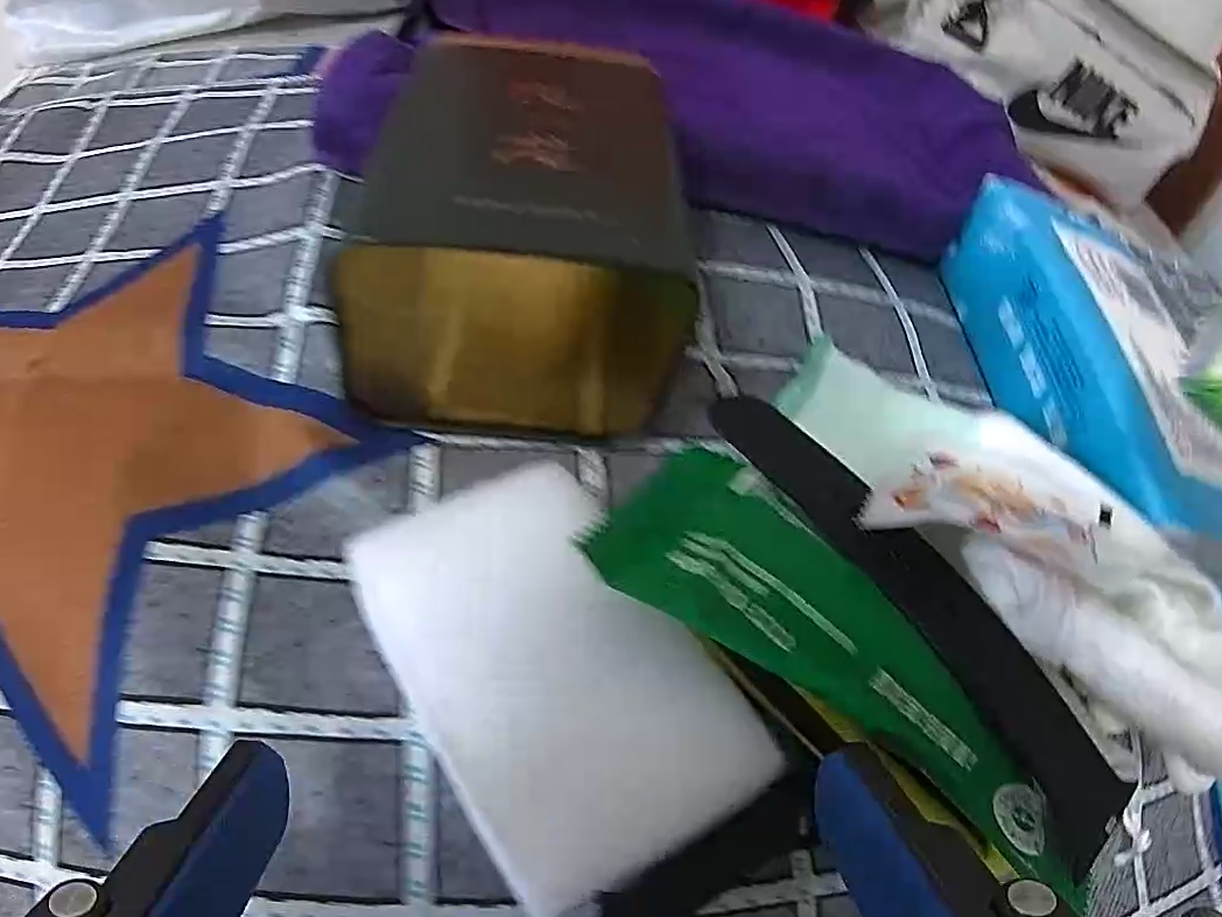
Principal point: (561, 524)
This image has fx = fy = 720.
Q: What are the camera-frame x, y, z coordinates of the tissue pack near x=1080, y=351, in m? The axes are x right, y up, z backward.
A: (0.170, 0.065, -0.179)
